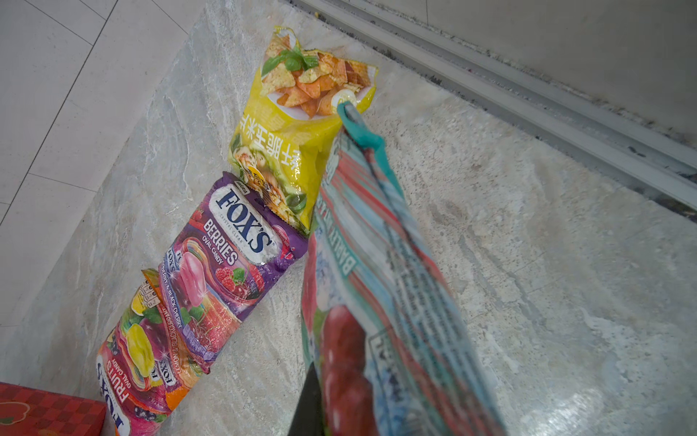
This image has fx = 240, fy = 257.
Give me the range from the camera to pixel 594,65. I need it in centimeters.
17.4
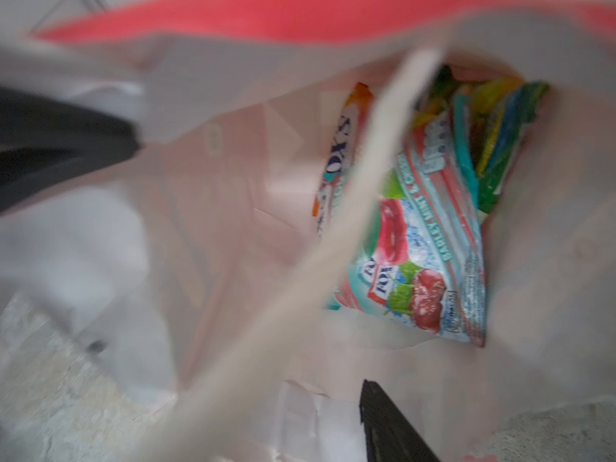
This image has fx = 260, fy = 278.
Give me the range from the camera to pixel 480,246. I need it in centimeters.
15.5
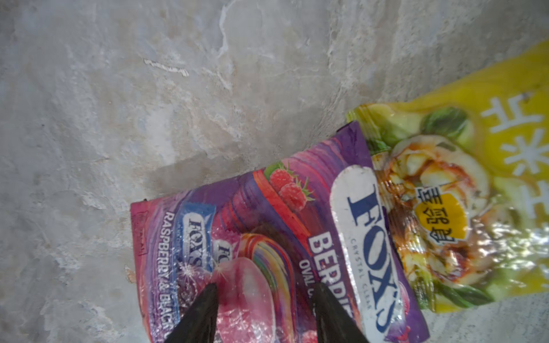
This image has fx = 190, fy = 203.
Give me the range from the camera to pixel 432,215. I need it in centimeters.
10.4
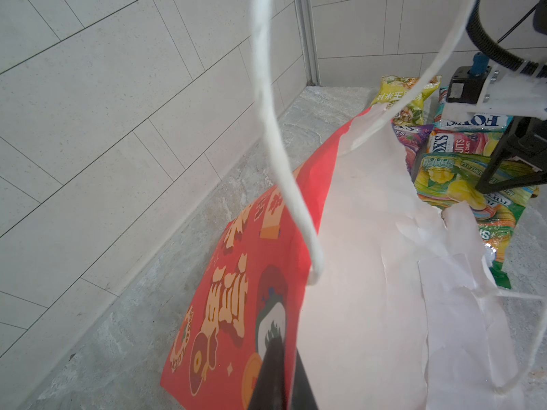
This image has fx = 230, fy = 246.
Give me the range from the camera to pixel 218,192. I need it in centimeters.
57.0
